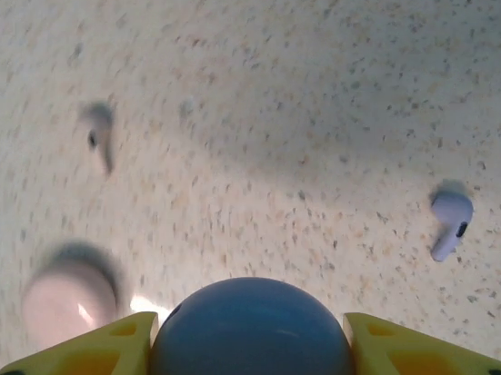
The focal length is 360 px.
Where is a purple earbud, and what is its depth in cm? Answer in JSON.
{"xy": [451, 222], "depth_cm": 16.0}
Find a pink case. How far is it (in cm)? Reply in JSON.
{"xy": [69, 300], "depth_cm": 17.8}
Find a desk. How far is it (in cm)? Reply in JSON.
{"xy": [319, 70], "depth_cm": 16.8}
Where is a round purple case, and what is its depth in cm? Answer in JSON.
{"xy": [251, 343], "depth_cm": 7.6}
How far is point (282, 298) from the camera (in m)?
0.081
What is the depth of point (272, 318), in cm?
7.7
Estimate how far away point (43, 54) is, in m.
0.184
